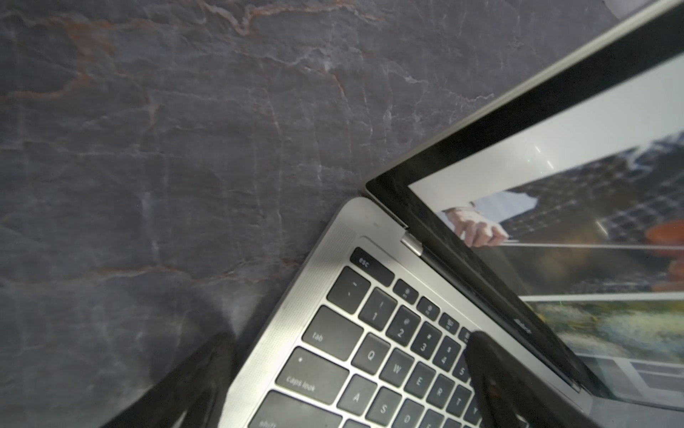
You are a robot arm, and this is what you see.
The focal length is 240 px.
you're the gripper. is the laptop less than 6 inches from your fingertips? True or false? true
